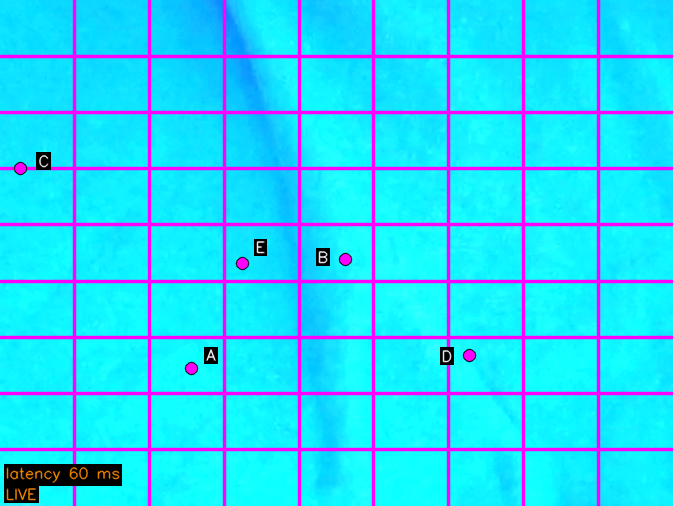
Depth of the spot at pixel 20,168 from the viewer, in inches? 7.0 inches
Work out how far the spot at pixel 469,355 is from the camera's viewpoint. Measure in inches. 8.5 inches
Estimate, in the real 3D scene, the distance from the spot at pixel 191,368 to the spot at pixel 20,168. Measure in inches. 2.4 inches
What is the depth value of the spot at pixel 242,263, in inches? 7.7 inches
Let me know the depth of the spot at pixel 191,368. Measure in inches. 7.7 inches
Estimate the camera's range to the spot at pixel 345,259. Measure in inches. 7.9 inches
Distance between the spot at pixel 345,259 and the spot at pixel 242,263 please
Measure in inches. 1.1 inches
